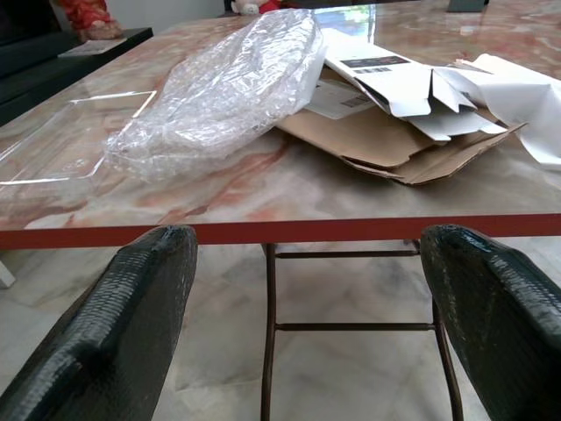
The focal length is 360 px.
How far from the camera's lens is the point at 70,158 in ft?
0.998

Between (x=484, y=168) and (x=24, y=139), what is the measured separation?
1.347 ft

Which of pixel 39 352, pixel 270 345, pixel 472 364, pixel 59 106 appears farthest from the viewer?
pixel 270 345

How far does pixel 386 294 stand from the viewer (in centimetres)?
105.1

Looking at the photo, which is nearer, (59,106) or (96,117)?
(96,117)

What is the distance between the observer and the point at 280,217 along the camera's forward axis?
22.1 centimetres

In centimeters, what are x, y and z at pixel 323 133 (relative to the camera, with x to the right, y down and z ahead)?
(3.0, -5.7, 25.7)

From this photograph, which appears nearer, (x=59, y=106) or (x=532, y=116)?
(x=532, y=116)

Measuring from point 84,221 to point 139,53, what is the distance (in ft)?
1.729

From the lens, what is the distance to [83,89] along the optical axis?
1.593 feet

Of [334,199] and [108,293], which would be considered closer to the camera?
[108,293]

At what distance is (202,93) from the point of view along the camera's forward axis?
0.933 ft

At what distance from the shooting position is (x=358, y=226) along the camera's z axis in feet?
0.710

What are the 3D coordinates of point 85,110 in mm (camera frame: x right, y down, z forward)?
(-226, -117, 405)

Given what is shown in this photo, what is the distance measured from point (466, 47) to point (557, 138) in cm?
31.2

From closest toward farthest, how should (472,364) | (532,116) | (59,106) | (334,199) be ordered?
(472,364) < (334,199) < (532,116) < (59,106)

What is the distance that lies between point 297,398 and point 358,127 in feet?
2.518

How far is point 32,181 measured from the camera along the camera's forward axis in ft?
0.893

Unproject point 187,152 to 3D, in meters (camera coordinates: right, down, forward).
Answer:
(-0.067, -0.043, 0.251)

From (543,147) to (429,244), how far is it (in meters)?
0.213

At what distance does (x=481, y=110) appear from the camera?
267mm

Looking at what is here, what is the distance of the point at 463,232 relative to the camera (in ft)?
0.283

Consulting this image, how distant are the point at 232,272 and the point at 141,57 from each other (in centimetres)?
73.8
